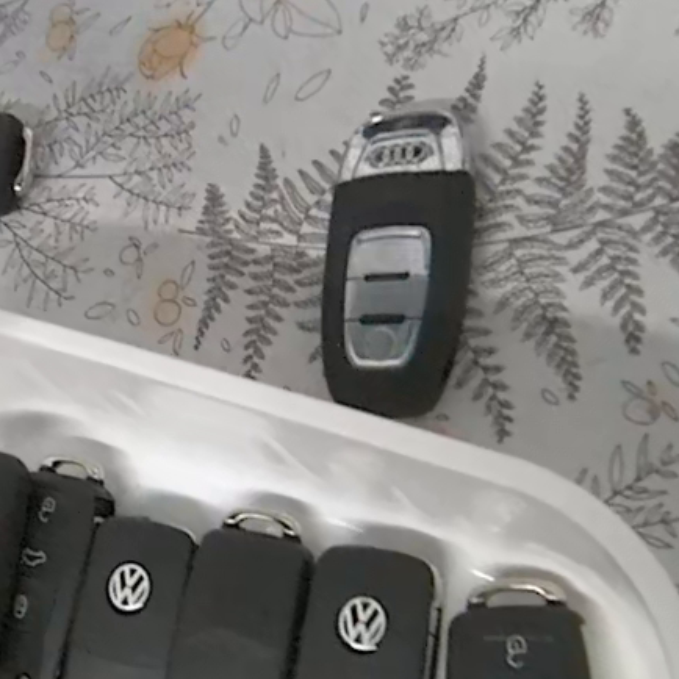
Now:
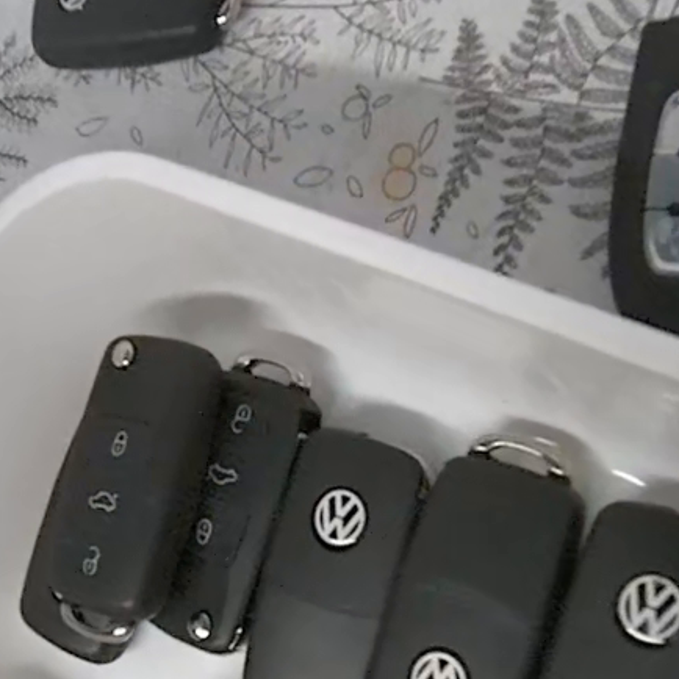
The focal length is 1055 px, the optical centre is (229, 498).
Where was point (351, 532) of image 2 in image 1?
[139, 598]
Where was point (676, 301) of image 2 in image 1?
[372, 388]
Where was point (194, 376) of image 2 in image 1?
[5, 477]
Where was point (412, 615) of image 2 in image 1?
[189, 661]
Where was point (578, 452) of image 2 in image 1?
[305, 514]
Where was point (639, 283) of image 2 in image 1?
[345, 377]
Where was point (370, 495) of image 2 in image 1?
[152, 566]
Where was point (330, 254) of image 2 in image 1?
[96, 365]
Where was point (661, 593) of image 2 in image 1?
[367, 610]
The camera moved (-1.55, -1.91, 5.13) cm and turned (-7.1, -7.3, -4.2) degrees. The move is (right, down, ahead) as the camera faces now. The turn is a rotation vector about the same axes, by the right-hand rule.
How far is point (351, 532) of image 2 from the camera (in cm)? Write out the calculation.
Match in image 1: (139, 598)
Lens distortion: small
With the camera's turn undone = (139, 598) rotated by (7.1, 7.3, 4.2) degrees = (272, 465)
Shift in x = 272 − 351 = -79 px
Pixels from centre = 272 − 229 = 43 px
Depth = (focal length × move right − pixels from centre × move ahead) ÷ shift = (1055 × (-1.55) − 43 × 5.13) ÷ (-79) = (-1635.25 − 220.59) ÷ (-79) = -1855.84 ÷ (-79) = 23.5 cm
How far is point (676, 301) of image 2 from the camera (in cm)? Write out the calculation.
Match in image 1: (372, 388)
Lens distortion: small, but non-square pixels can throw off triangulation
Depth by eye ≈ 21.2 cm
